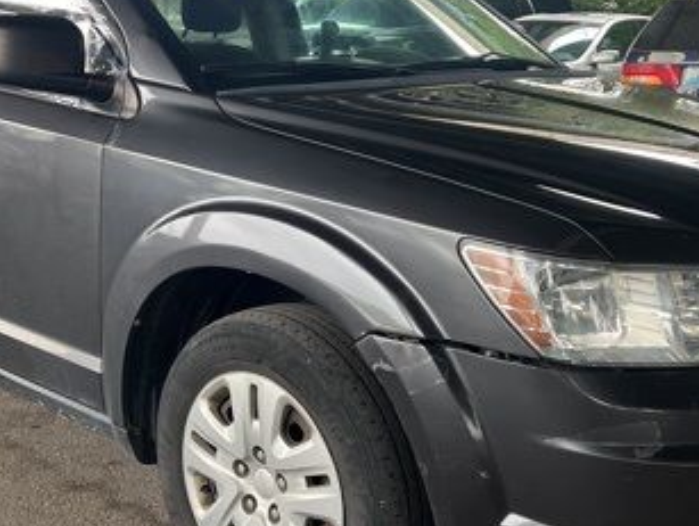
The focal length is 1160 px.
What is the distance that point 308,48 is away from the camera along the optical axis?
3.30 m

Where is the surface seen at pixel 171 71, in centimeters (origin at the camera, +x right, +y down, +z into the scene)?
(-45, -48, 289)

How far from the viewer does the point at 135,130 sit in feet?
9.37

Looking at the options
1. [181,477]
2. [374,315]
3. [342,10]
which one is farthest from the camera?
[342,10]

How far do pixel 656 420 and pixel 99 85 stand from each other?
5.30ft

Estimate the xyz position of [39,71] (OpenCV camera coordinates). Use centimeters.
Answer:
(-77, -47, 284)

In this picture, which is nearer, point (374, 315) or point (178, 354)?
point (374, 315)

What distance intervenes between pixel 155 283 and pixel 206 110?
43 cm

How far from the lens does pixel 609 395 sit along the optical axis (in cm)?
214

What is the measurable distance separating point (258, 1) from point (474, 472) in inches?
66.5

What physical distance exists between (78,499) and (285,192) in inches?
56.2

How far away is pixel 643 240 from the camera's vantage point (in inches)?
86.9

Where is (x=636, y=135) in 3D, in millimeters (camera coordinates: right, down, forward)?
(697, -311, 2867)

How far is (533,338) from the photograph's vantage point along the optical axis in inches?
85.7

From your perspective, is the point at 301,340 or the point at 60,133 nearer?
the point at 301,340

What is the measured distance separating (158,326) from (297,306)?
482 millimetres

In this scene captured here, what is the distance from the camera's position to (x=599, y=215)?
7.39 ft

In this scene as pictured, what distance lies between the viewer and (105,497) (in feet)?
11.4

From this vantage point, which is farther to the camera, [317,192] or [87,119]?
[87,119]

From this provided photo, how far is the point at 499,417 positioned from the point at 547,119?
985mm

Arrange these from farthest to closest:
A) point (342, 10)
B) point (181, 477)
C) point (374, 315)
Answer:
point (342, 10), point (181, 477), point (374, 315)

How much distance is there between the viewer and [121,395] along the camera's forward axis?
2.94 meters

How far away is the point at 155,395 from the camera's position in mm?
2994
